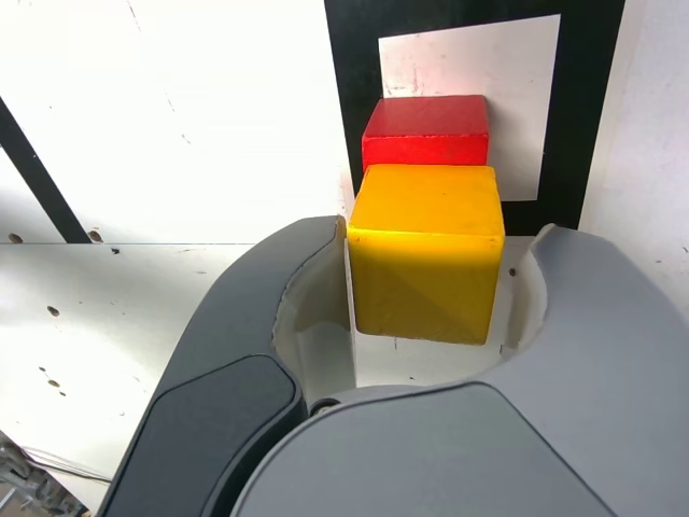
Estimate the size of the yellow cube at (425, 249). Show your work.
Real span ≈ 5.3 cm
Endpoints: (424, 338), (427, 166)
Span in pixels = √((427 - 424)² + (338 - 166)²) = 172 px
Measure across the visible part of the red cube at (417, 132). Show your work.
Real span ≈ 3.9 cm
Endpoints: (363, 136), (488, 128)
Span in pixels = √((488 - 363)² + (136 - 128)²) = 125 px
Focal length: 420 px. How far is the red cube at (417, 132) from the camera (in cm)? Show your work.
Depth = focal length × real span / span in pixels = 420 × 3.9 / 125 = 13.1 cm
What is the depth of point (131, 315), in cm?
29.2
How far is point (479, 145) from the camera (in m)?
0.129
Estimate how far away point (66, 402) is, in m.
0.405
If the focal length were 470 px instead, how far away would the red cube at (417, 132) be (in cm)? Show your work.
Depth = focal length × real span / span in pixels = 470 × 3.9 / 125 = 14.7 cm
